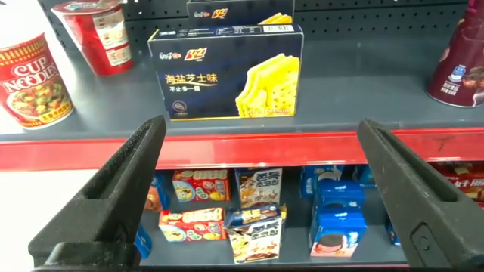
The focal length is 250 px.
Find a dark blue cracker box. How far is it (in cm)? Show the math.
Location: (226, 72)
Edge pixels: (157, 75), (299, 70)
Size in the image = sqrt((299 - 157)**2 + (75 - 70)**2) = 142 px
Real size ~ 15.6 cm
Distance = focal length * real size / size in the image = 250 * 15.6 / 142 = 27.5 cm
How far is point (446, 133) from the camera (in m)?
0.290
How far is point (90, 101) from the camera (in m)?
0.377
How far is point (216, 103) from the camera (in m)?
0.300
